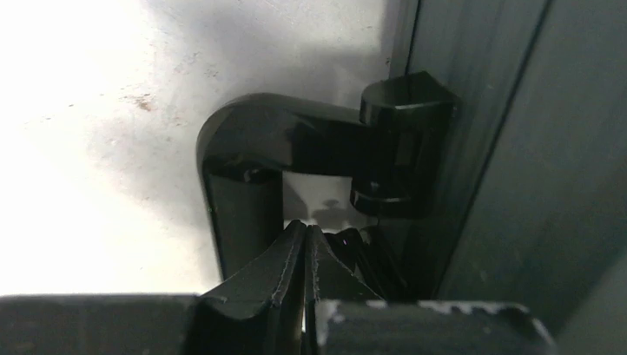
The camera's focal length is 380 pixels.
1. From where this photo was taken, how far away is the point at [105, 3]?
The camera is 3.7 inches from the point at [105, 3].
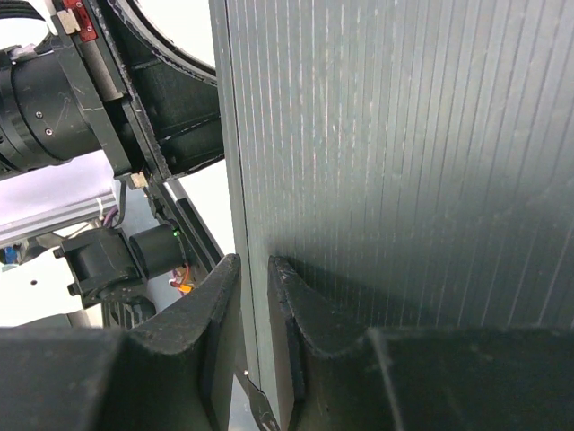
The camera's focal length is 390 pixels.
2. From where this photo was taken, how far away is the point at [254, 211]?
The camera is 5.7 inches from the point at [254, 211].
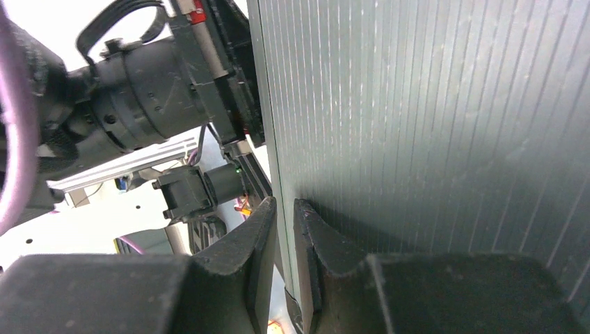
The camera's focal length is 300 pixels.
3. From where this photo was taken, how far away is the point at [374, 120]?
The camera is 3.0 inches from the point at [374, 120].
